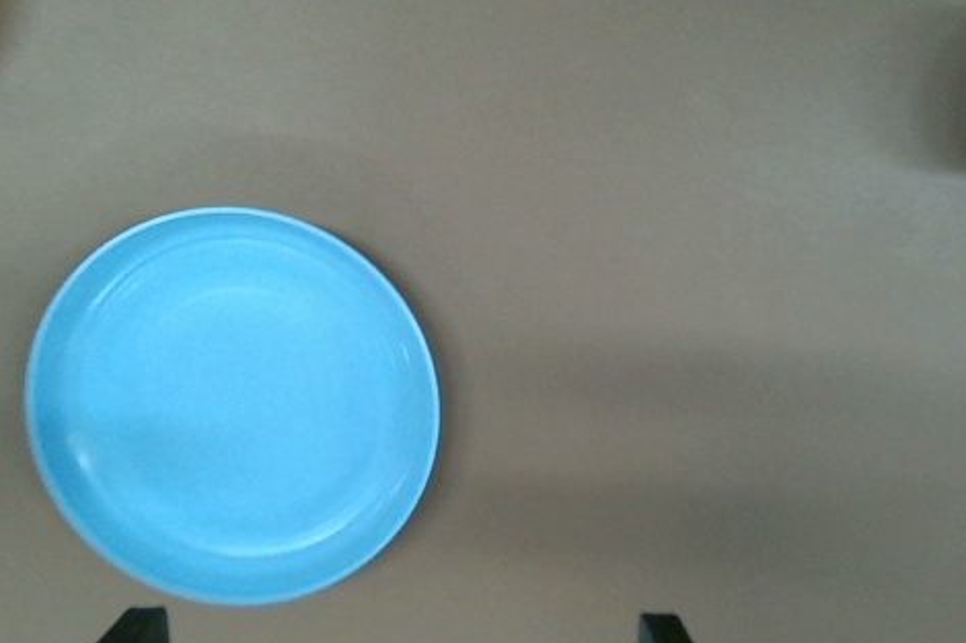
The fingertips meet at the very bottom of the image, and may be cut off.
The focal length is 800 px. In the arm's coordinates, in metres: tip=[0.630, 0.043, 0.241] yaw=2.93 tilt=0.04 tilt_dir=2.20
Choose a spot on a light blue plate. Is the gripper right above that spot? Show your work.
Light blue plate: at (233, 395)
Where the gripper would land: (424, 396)
Gap right in the image ~ -0.096 m
Gap up in the image ~ 0.000 m
Image right, in the arm's axes = (cos(yaw), sin(yaw)) = (cos(2.93), sin(2.93)) = (-0.978, 0.210)
Image up, in the arm's axes = (-sin(yaw), cos(yaw)) = (-0.210, -0.978)
Move = gap right * image right + gap up * image up = -0.096 * (-0.978, 0.210) + 0.000 * (-0.210, -0.978) = (0.094, -0.020) m
Goal = tip + move = (0.630, 0.043) + (0.094, -0.020) = (0.724, 0.023) m
Length of the move = sqrt(0.094**2 + (-0.020)**2) = 0.096 m
Lined up (within 0.02 m)? 0.096 >= 0.02, so no
